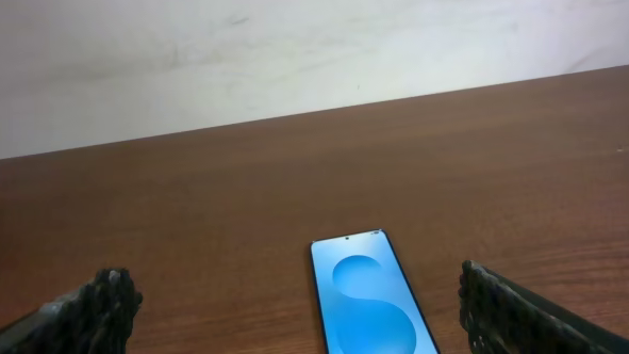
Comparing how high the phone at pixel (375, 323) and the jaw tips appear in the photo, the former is lower.
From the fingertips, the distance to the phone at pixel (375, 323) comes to 19 centimetres.
